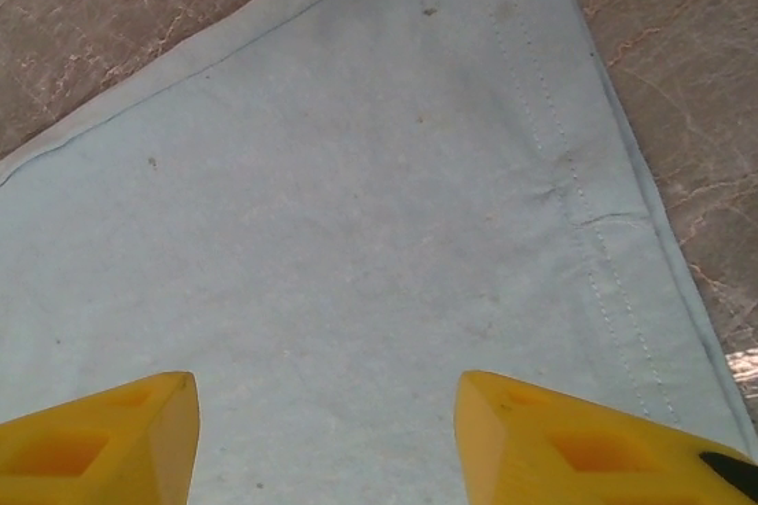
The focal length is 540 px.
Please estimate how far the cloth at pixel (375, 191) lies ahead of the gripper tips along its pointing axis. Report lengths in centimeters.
Approx. 8.1 centimetres

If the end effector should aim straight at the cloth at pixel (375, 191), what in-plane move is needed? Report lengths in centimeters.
1.5 centimetres right, then 0.1 centimetres up

